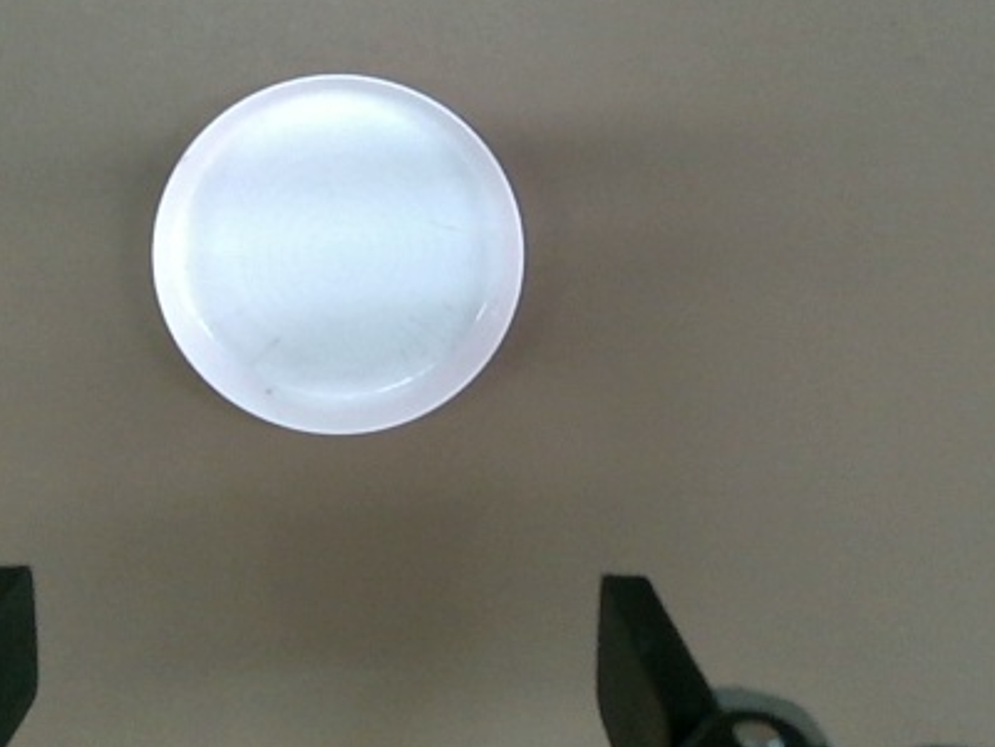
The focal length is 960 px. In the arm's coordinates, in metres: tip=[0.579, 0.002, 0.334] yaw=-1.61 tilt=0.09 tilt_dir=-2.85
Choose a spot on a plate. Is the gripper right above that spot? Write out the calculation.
Plate: at (341, 244)
Spot straight below the gripper: (339, 230)
Error right in the image ≈ 0.000 m
Error up in the image ≈ -0.007 m
Image right, in the arm's axes = (cos(yaw), sin(yaw)) = (cos(-1.61), sin(-1.61)) = (-0.039, -0.999)
Image up, in the arm's axes = (-sin(yaw), cos(yaw)) = (0.999, -0.039)
Move = error right * image right + error up * image up = 0.000 * (-0.039, -0.999) + (-0.007) * (0.999, -0.039) = (-0.007, 0.000) m
New position = tip + move = (0.579, 0.002) + (-0.007, 0.000) = (0.572, 0.002) m
Length of the move = sqrt((-0.007)^2 + 0.000^2) = 0.007 m
Lined up (within 0.02 m)? 0.007 < 0.02, so yes
